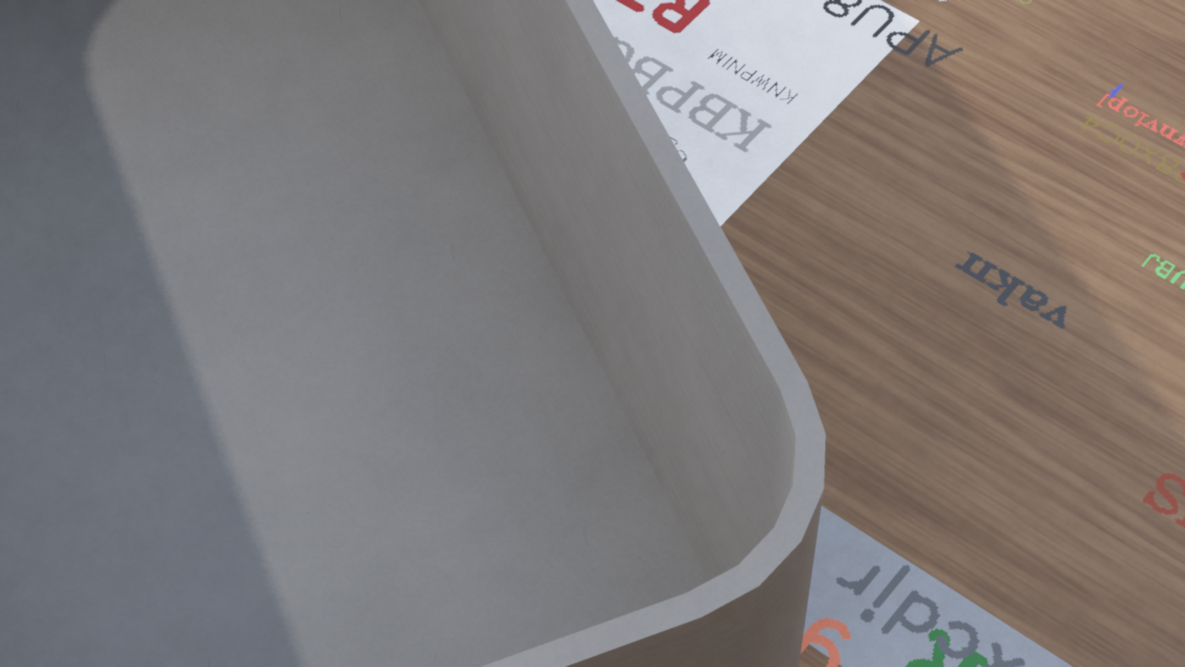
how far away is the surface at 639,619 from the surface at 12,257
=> The distance is about 201 mm.
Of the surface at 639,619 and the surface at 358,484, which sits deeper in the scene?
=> The farther one is the surface at 358,484.
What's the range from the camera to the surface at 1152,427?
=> Approximately 440 mm.
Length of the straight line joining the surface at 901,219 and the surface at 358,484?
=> Just about 126 mm.
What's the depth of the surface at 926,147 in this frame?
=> It's 482 mm away.
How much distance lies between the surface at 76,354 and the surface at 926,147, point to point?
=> Roughly 180 mm.
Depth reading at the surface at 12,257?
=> About 462 mm.
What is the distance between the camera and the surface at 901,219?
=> The depth is 470 mm.
